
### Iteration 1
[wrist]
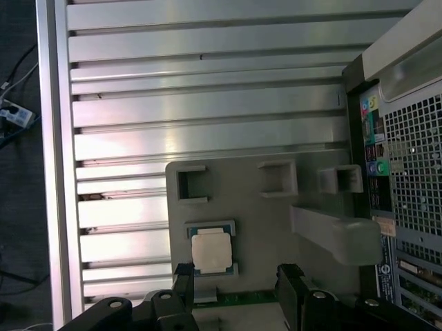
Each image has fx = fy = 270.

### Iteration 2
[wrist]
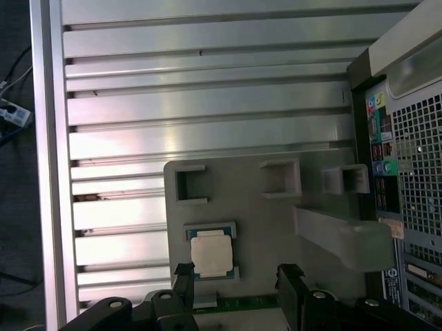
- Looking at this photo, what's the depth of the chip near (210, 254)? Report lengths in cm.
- The camera is 28.7 cm from the chip near (210, 254).
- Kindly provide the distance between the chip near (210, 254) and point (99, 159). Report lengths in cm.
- They're about 16.5 cm apart.
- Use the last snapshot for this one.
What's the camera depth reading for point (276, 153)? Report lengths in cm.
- Its depth is about 31.2 cm.
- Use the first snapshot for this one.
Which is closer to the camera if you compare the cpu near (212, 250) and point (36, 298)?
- The cpu near (212, 250), by the look of it.
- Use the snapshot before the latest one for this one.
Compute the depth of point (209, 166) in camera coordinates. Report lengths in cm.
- Maybe 31.8 cm.
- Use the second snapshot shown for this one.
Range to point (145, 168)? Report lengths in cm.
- Around 31.1 cm.
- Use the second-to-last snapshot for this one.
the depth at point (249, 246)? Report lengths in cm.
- It's 31.5 cm away.
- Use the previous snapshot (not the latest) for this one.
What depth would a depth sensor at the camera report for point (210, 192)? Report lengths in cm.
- Looks like 31.6 cm.
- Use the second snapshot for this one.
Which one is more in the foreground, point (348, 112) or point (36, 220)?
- The nearer one is point (348, 112).
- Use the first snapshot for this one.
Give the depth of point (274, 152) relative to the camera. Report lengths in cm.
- That's 32.7 cm.
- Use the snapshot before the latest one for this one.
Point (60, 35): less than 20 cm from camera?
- No
